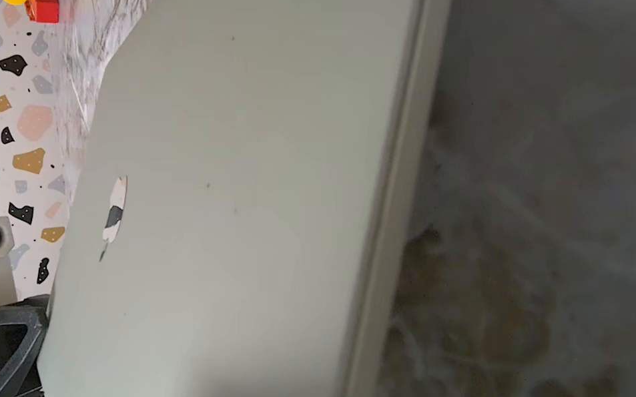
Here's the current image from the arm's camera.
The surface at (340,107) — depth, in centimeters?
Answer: Close to 7.6 cm.
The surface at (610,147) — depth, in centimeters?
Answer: Close to 9.4 cm.
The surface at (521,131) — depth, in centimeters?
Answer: Close to 10.5 cm.
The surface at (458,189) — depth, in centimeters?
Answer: Close to 11.6 cm.
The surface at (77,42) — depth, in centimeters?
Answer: Close to 44.9 cm.
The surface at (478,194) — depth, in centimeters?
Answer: Close to 11.3 cm.
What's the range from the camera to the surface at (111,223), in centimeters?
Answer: It's roughly 16.9 cm from the lens.
